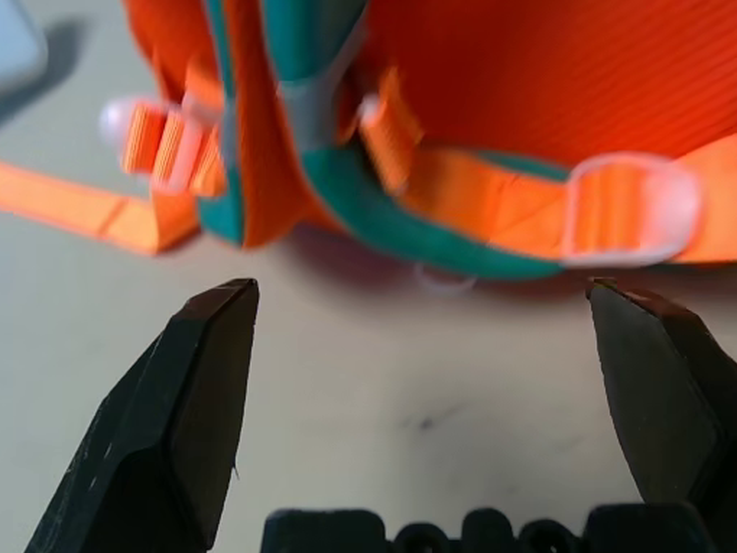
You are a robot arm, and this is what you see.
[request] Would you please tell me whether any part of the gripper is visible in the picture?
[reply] Yes, it is visible.
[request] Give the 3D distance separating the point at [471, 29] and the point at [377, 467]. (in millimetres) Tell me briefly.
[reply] Straight line: 143 millimeters.
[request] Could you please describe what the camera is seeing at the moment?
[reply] Two dark gripper fingers reach in from the lower corners over a plain, pale surface with a small dark mark on it. Beyond them is a bright fabric item that looks like a bag, with straps and plastic buckles, slightly out of focus. Part of a pale, rounded object is also visible in the upper left corner.
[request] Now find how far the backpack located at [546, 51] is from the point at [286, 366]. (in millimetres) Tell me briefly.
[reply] Roughly 143 millimeters.
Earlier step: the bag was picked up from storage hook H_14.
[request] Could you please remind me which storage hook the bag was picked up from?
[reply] Hook H_14.
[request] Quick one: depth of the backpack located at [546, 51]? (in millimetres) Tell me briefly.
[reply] Roughly 163 millimeters from the viewpoint.
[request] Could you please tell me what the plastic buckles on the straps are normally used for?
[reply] Fastening or adjusting the straps.
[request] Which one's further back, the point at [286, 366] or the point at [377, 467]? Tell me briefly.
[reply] Farther: the point at [286, 366]
